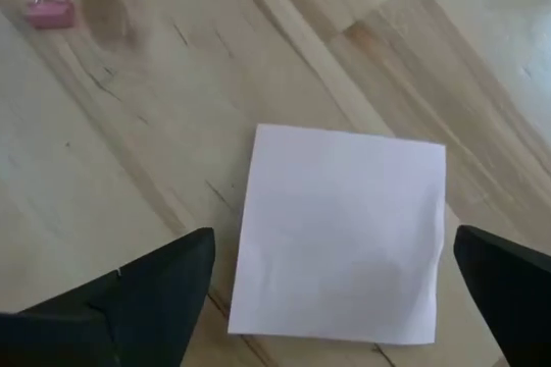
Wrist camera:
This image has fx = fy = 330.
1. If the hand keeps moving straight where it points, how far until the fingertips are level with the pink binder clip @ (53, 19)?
Only counting the approach direction, the pink binder clip @ (53, 19) is forward of the fingertip plane by 4.7 centimeters.
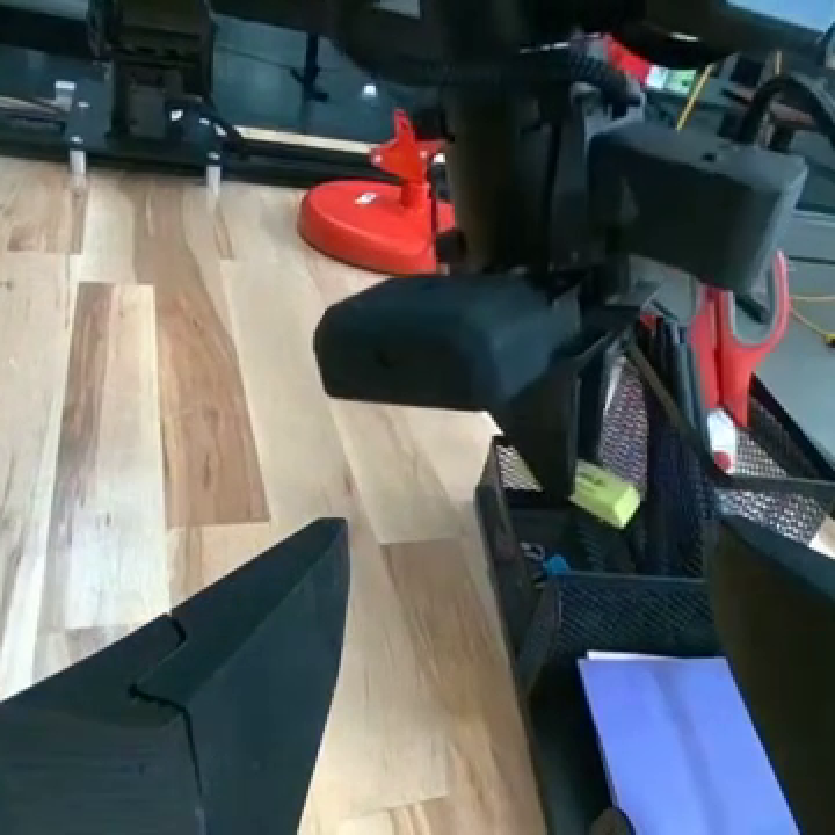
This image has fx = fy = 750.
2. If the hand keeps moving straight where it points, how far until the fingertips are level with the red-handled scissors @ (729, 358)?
Only counting the approach direction, the red-handled scissors @ (729, 358) is forward of the fingertip plane by 20.7 centimeters.
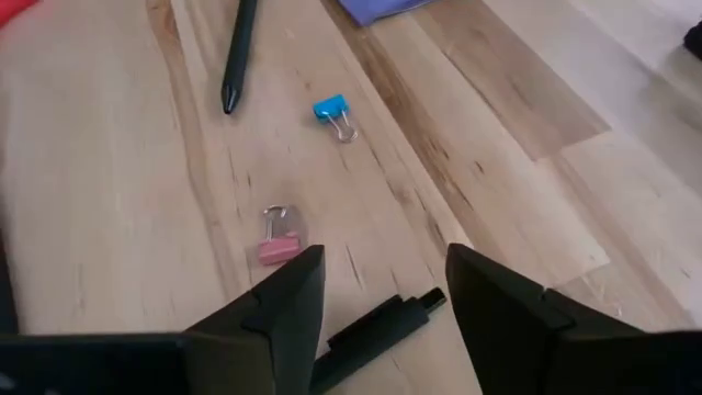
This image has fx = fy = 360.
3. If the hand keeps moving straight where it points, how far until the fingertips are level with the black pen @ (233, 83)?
Only counting the approach direction, the black pen @ (233, 83) is forward of the fingertip plane by 9.2 centimeters.
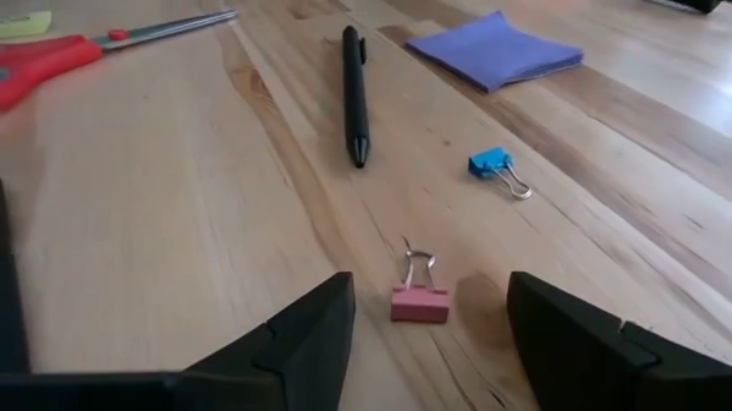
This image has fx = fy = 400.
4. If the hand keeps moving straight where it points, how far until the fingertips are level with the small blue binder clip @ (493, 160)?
Only counting the approach direction, the small blue binder clip @ (493, 160) is forward of the fingertip plane by 5.4 centimeters.
